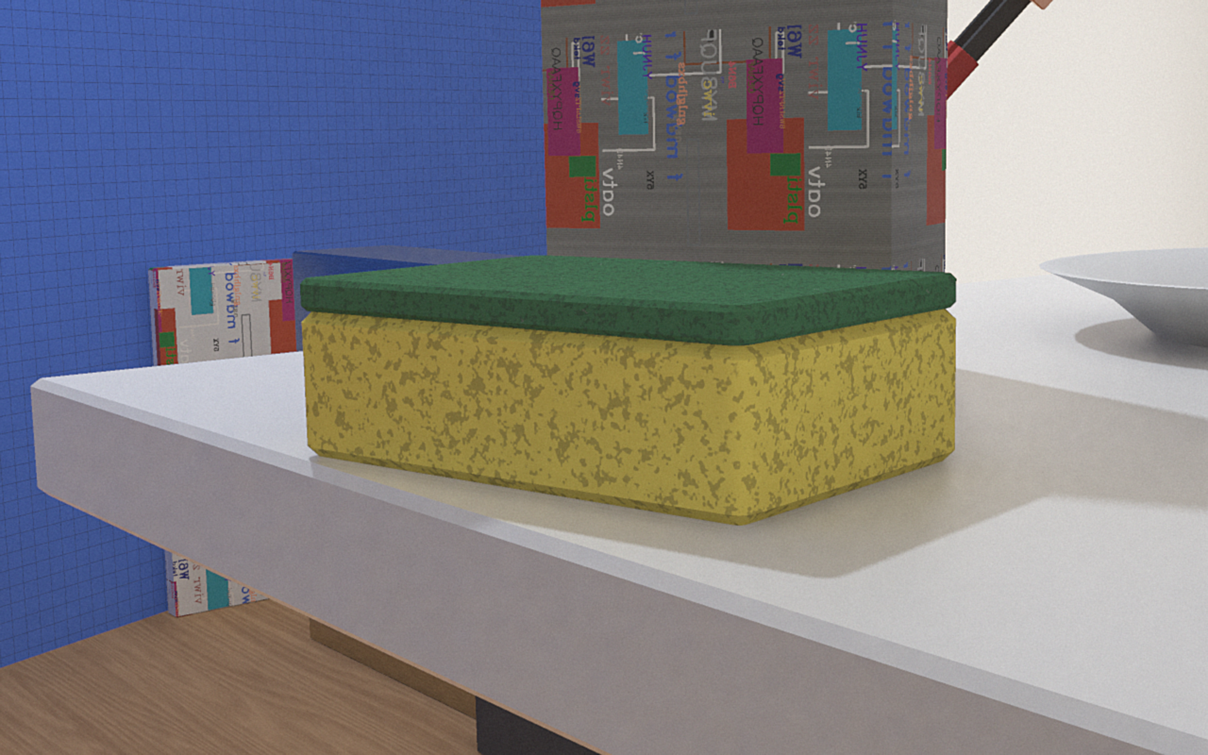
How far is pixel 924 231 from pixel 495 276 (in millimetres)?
133

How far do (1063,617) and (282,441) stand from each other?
0.174m

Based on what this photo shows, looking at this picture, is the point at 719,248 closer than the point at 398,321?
No

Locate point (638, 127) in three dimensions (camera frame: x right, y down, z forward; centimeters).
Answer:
(0.8, -6.0, 40.0)

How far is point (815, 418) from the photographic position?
0.257 m

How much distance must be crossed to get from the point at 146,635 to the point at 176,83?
1.127 metres

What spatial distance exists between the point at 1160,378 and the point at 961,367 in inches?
1.86

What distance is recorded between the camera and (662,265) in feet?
1.039

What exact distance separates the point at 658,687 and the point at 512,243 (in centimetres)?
434.0

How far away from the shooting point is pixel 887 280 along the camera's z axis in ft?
0.905

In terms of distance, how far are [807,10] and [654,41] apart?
3.9cm

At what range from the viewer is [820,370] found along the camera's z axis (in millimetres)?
257

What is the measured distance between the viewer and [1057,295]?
22.56 inches

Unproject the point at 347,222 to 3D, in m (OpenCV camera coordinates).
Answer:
(-0.604, -0.366, 3.937)

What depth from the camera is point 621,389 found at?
0.842 ft

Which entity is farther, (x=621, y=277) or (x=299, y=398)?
(x=299, y=398)

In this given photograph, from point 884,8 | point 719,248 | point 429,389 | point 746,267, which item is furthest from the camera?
point 719,248

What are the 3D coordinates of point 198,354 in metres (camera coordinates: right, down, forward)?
(-0.830, -0.047, 3.418)

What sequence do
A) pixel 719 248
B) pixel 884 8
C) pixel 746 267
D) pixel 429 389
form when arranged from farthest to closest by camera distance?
pixel 719 248, pixel 884 8, pixel 746 267, pixel 429 389

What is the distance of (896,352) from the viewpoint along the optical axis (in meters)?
0.274

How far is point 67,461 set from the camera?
0.405 meters

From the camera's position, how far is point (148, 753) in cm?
268.7
